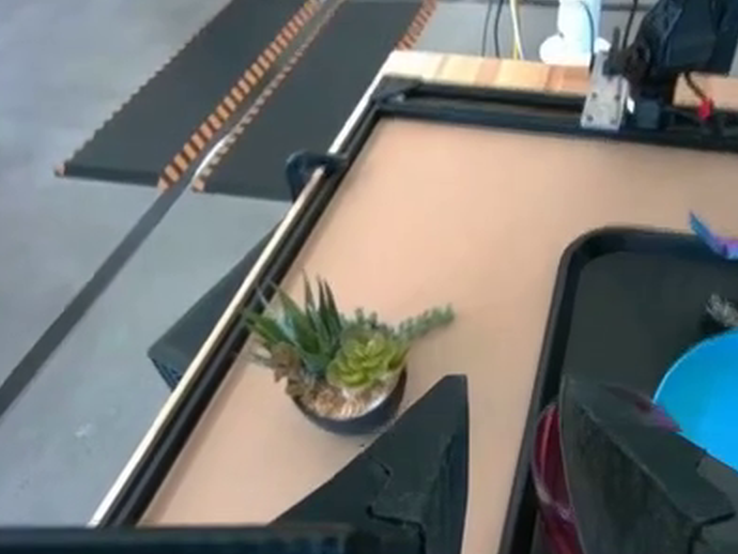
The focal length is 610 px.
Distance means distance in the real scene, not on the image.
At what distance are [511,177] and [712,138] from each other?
11.58 inches

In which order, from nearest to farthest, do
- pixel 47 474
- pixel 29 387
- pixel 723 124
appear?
pixel 723 124, pixel 47 474, pixel 29 387

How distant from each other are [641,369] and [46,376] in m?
1.894

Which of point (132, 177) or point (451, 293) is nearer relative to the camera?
point (451, 293)

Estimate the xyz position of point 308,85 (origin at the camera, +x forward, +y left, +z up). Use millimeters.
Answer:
(2953, 267, 897)

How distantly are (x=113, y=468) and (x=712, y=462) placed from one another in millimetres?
1862

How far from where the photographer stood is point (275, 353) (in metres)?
0.523

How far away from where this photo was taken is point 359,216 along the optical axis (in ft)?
2.569

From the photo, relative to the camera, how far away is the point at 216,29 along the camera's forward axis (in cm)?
349.6

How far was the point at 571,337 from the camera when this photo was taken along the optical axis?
0.608m

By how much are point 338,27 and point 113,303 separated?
6.405ft

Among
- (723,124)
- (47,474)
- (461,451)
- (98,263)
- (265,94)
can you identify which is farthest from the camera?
(265,94)

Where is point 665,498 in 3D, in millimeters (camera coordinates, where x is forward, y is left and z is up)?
(58, -31, -23)

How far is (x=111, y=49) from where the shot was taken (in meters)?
3.483

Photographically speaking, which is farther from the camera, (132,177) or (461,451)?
(132,177)

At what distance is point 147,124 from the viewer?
292.1 centimetres

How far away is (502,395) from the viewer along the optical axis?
567 millimetres

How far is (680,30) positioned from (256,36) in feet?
10.017

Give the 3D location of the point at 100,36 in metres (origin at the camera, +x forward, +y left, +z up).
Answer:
(3.609, 1.447, 1.315)

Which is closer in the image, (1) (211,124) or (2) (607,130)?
(2) (607,130)

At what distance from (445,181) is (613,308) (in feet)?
0.953

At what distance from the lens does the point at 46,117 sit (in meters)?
3.079

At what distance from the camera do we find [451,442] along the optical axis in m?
0.076
